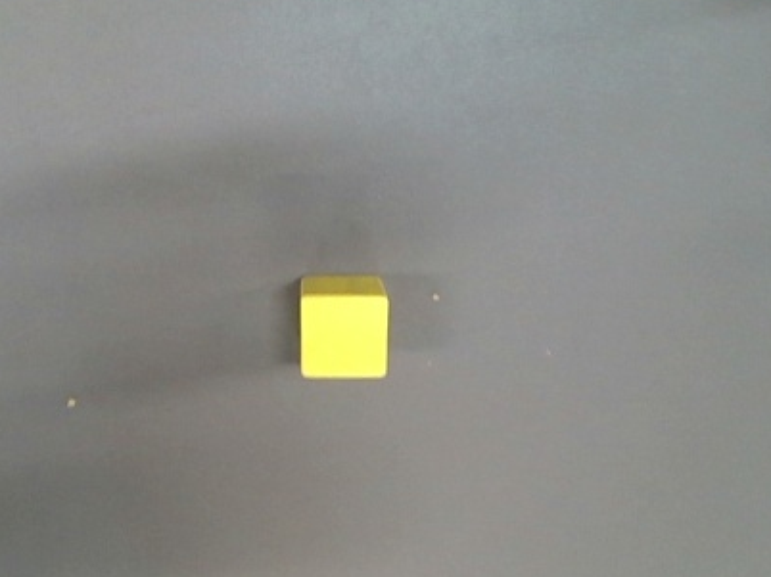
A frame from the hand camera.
How broad is the yellow block seen at (344, 309)?
1. 483 mm 2. 104 mm 3. 224 mm 4. 48 mm
4.
Estimate how far from the lens the yellow block seen at (344, 309) is.
1. 224 mm 2. 418 mm 3. 121 mm
2.
